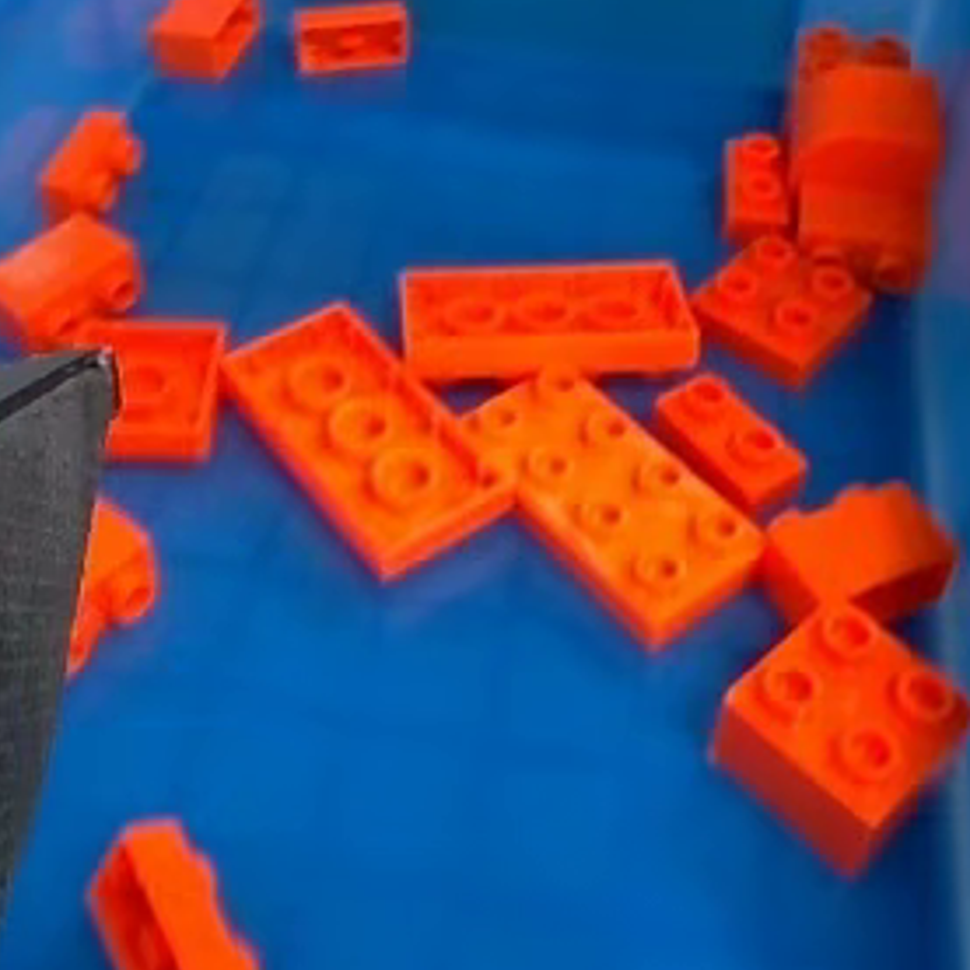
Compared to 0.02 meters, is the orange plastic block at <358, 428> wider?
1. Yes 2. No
1
